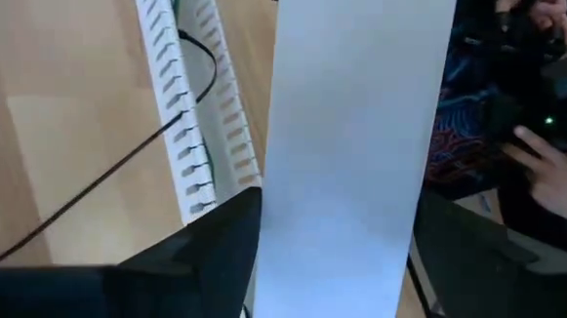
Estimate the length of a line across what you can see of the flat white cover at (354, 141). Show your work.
Actual size ~ 4.8 cm
Edges: (268, 134), (428, 148)
Apparent size = sqrt((428 - 268)**2 + (148 - 134)**2) = 161 px
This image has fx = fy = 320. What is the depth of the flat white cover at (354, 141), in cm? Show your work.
Depth = focal length * actual size / apparent size = 320 * 4.8 / 161 = 9.5 cm
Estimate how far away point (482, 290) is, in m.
0.069
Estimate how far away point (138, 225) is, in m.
0.232
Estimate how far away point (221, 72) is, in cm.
28.7
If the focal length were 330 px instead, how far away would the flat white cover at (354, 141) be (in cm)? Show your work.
Depth = focal length * actual size / apparent size = 330 * 4.8 / 161 = 9.8 cm
